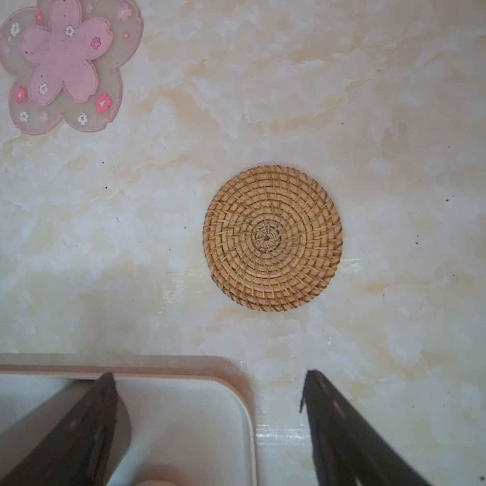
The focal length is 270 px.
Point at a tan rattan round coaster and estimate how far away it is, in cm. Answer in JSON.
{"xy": [272, 225], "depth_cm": 21.5}
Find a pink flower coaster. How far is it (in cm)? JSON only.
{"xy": [67, 43], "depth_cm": 26.1}
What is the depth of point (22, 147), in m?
0.267
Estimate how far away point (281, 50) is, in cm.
22.3
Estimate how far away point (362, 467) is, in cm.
6.0
